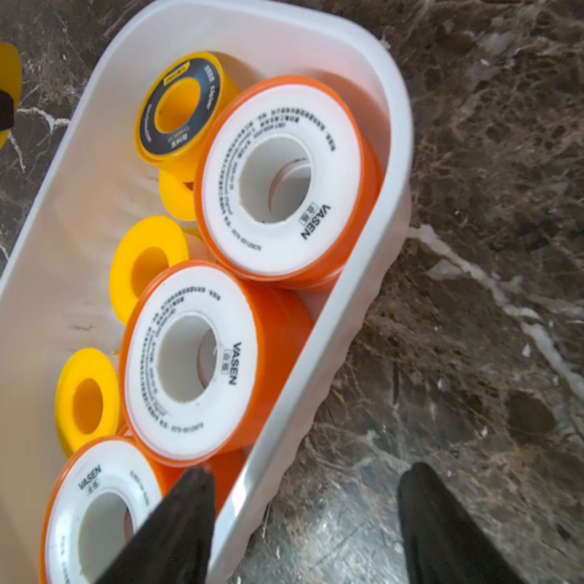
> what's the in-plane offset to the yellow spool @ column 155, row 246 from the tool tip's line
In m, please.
left: 0.082 metres, then up: 0.012 metres
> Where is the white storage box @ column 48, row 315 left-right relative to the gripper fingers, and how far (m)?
left: 0.143 metres
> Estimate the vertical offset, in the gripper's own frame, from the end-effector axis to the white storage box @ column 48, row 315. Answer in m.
down: 0.022 metres
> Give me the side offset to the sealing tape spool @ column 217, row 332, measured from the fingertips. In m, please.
left: 0.034 metres
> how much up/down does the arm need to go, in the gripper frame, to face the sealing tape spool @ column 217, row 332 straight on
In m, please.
up: 0.007 metres
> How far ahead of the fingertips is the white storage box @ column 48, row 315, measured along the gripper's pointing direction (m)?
0.108 metres
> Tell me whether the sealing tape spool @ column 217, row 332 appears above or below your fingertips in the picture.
above
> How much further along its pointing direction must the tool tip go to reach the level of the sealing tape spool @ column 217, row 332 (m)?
0.053 metres
